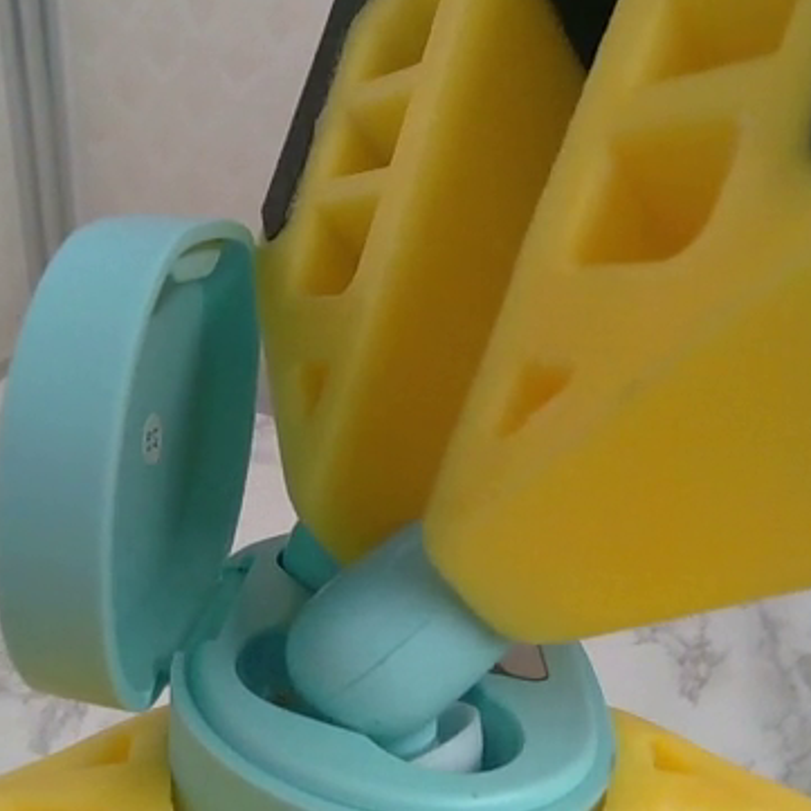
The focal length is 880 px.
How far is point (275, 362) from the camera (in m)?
0.084
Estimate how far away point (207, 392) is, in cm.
8.8
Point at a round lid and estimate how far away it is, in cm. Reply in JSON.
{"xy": [149, 275], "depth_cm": 5.9}
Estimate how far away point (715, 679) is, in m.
0.572
